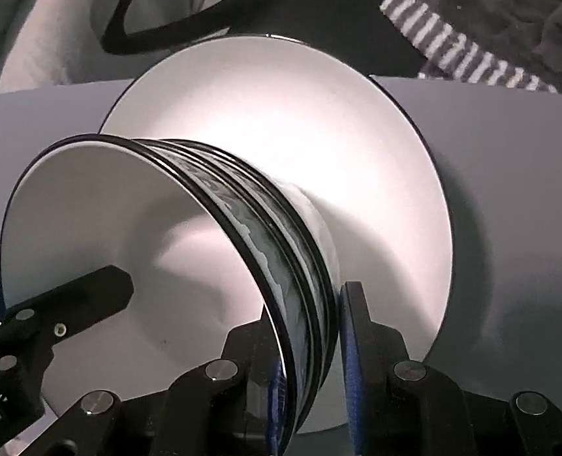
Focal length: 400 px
Estimate how far from the lens point (499, 10) is. Tell me briefly. -> The estimated depth of point (499, 10) from the camera is 30.2 cm.
Check if point (57, 220) is closer to camera than point (532, 233). -> Yes.
From the camera's point of view, how much farther is point (478, 359) than point (27, 234)? Tell me briefly. -> The difference in camera distance, point (478, 359) minus point (27, 234), is 5.9 cm.
Which is further off, point (472, 379) or point (132, 354)? Tell me briefly. -> Between point (472, 379) and point (132, 354), the one lying at greater depth is point (472, 379).
Kindly provide the distance between point (57, 220) and point (532, 233). Tell me briefly. -> A string stretched from point (57, 220) to point (532, 233) would measure 19.3 cm.
how far is point (472, 379) from point (499, 10) in real life
Tell me briefly. -> The distance separating point (499, 10) and point (472, 379) is roughly 33.0 cm.
